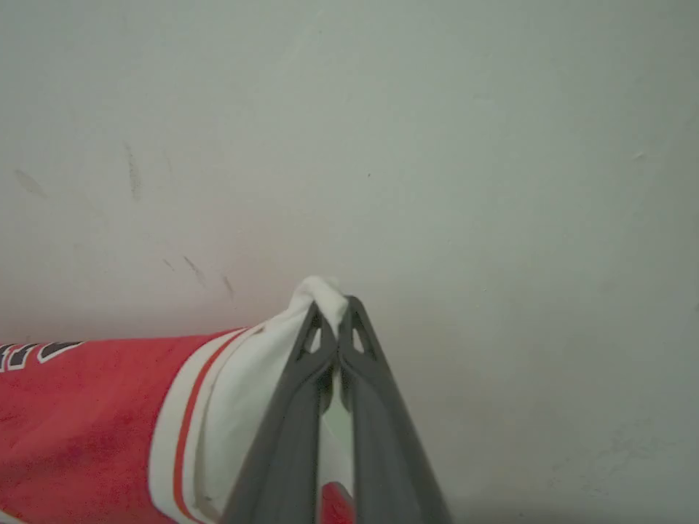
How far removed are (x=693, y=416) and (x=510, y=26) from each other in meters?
0.263

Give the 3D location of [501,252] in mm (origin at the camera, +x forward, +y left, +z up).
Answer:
(166, -69, 4)

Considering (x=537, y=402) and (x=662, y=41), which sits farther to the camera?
(x=537, y=402)

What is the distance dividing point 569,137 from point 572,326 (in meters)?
0.102

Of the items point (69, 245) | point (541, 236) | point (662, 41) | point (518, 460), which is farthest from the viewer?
point (518, 460)

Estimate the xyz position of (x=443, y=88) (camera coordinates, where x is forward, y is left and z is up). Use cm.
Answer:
(13.3, -3.5, 6.4)

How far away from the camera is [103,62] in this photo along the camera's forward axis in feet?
0.467

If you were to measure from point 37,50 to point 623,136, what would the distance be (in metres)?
0.239

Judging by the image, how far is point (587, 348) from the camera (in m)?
0.196

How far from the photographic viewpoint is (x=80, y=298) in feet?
0.678

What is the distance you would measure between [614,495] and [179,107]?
16.23 inches

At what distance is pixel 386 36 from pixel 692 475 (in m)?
0.373

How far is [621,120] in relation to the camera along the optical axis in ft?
0.429

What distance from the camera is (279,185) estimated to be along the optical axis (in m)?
0.155

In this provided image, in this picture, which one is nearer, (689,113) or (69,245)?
(689,113)

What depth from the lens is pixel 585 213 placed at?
15.2 centimetres

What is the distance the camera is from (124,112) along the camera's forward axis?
0.145 meters

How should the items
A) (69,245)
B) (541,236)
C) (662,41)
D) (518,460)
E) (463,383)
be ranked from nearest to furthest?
1. (662,41)
2. (541,236)
3. (69,245)
4. (463,383)
5. (518,460)

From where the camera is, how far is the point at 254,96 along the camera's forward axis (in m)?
0.139

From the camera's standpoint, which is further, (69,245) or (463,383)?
(463,383)

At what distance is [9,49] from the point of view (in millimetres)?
142

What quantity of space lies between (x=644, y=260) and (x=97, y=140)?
248mm

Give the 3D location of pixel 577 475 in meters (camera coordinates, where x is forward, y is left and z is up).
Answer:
(0.276, -0.176, -0.165)
